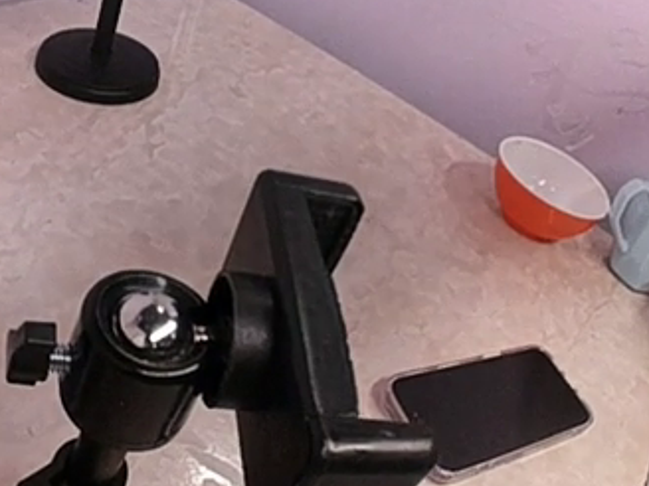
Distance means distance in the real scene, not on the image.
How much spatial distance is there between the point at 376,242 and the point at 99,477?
1.295 ft

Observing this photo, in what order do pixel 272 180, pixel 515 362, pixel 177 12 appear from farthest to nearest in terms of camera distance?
pixel 177 12, pixel 515 362, pixel 272 180

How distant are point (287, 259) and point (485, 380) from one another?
0.342m

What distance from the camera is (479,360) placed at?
459mm

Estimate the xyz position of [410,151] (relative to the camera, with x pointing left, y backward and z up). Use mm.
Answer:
(-83, -666, 88)

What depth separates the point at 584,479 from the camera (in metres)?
0.417

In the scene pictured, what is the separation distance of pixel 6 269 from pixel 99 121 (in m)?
0.184

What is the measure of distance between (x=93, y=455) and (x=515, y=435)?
326mm

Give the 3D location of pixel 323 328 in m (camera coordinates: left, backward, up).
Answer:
(0.000, -0.126, -0.016)

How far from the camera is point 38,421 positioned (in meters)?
0.324

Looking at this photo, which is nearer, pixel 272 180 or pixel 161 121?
pixel 272 180

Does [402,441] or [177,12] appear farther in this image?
[177,12]

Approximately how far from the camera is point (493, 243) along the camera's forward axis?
59.0 cm

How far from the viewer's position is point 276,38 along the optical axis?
76.4 cm

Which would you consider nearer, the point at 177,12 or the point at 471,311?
the point at 471,311

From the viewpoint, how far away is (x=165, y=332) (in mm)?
124

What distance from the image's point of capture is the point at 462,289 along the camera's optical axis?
52.8cm

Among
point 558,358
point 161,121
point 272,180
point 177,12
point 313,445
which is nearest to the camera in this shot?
point 313,445

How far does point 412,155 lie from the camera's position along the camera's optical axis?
66.3cm

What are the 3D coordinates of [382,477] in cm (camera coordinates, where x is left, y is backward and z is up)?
(-1.0, -11.5, -4.0)

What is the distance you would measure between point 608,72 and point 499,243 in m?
0.255

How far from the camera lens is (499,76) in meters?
0.757

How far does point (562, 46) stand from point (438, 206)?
25.9 centimetres
